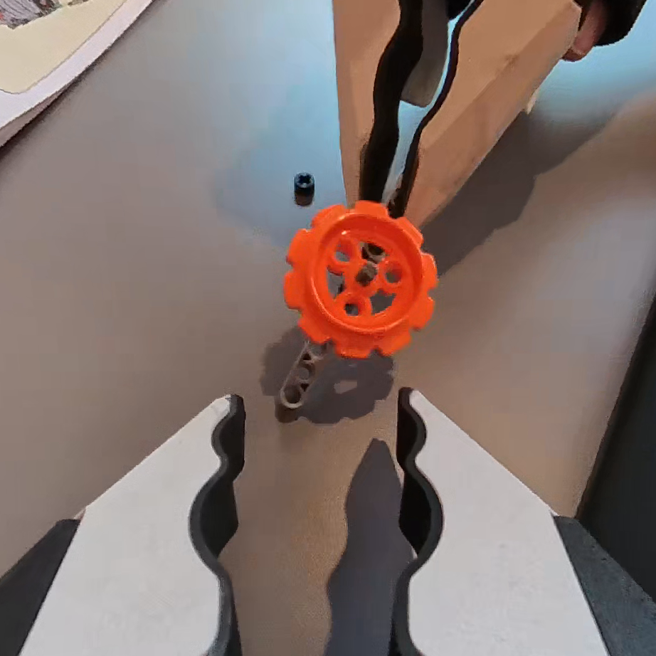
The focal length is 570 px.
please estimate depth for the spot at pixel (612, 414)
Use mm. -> 175 mm
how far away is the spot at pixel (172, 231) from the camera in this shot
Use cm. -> 20.9 cm
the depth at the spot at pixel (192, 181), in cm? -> 22.2 cm
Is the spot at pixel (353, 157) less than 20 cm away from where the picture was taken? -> yes
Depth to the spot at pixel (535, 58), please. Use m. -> 0.155 m
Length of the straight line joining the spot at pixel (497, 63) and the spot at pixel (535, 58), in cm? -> 0.9 cm
